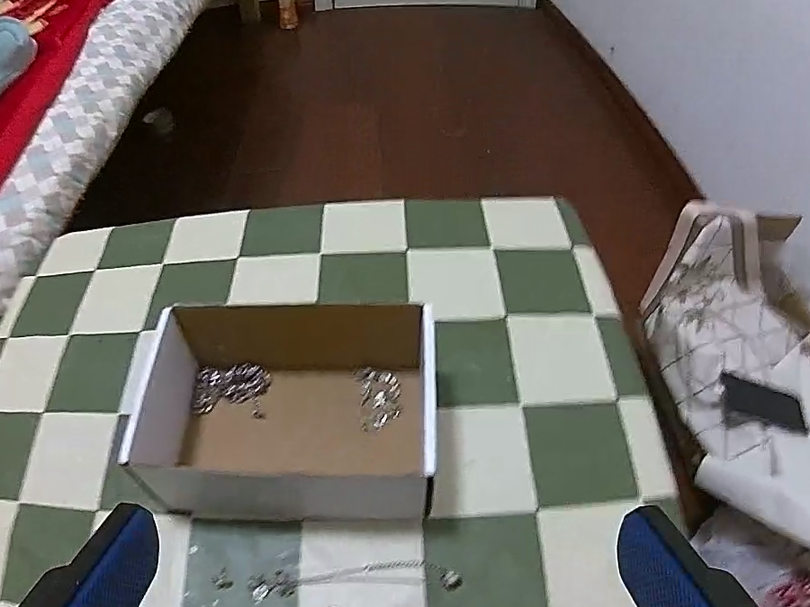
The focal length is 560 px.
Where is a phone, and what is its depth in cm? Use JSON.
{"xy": [748, 398], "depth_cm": 63.2}
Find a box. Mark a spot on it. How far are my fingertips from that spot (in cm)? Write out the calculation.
Where the fingertips would meet: pixel (391, 503), depth: about 12.9 cm
Box: pixel (278, 479), depth: about 28.9 cm
Forward = object depth - fingertip depth = 28.9 - 12.9 = 16.0 cm
Right of the fingertips: about -5.9 cm
Down from the fingertips: about 3.3 cm
Straight-line distance = sqrt(forward^2 + right^2 + down^2) = sqrt(16.0^2 + (-5.9)^2 + 3.3^2) = 17.4 cm
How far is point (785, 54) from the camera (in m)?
0.69
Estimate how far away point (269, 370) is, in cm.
40.3
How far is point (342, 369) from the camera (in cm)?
40.1
